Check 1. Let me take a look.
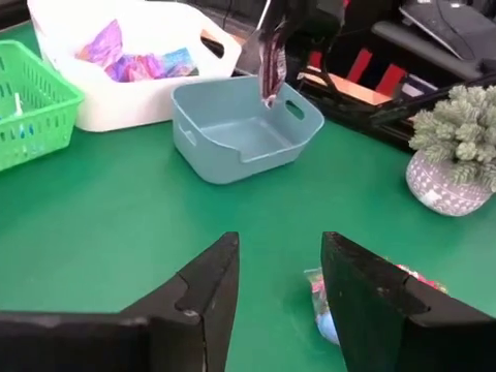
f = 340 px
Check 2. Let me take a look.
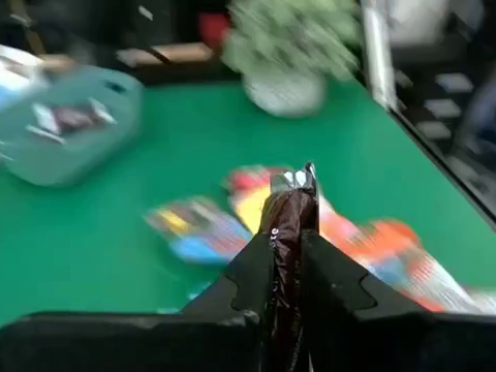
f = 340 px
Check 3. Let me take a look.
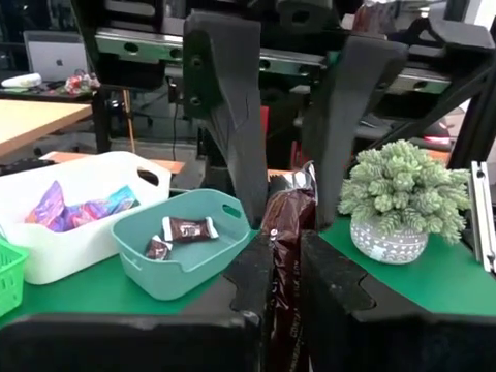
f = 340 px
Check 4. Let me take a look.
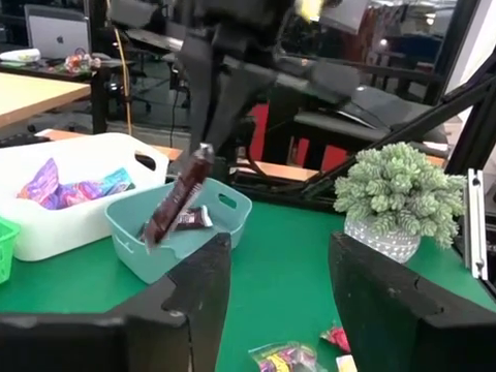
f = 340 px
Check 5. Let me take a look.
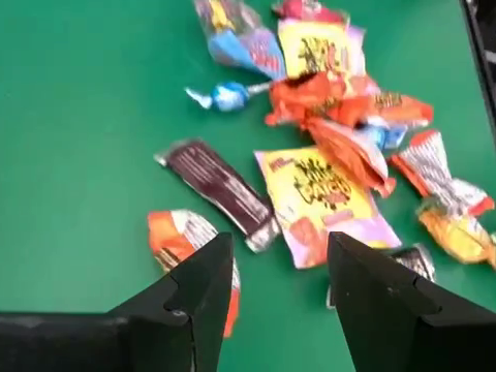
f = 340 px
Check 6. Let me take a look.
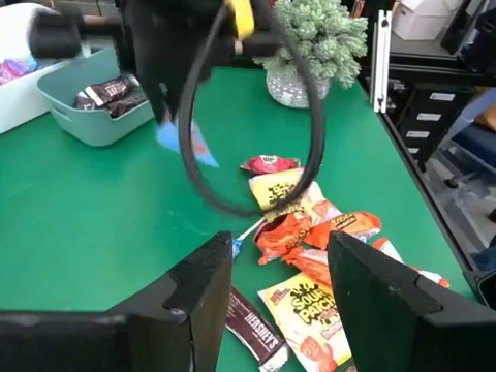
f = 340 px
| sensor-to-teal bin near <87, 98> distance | 0.42 m |
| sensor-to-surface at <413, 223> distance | 0.37 m |
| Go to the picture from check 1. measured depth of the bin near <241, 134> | 0.40 m |
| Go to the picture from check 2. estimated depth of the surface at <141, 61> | 0.51 m |
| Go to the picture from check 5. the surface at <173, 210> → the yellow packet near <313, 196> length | 0.09 m |
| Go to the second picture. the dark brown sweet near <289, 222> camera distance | 0.11 m |
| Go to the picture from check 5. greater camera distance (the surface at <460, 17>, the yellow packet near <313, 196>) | the surface at <460, 17> |
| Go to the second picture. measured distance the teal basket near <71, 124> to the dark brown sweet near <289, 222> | 0.36 m |
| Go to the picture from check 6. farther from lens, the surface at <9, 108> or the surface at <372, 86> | the surface at <372, 86> |
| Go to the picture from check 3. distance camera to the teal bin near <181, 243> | 0.42 m |
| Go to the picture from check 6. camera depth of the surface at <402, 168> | 0.43 m |
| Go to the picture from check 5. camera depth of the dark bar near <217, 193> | 0.20 m |
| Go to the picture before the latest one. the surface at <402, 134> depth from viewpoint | 0.25 m |
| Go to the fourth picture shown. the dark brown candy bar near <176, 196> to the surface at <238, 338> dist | 0.15 m |
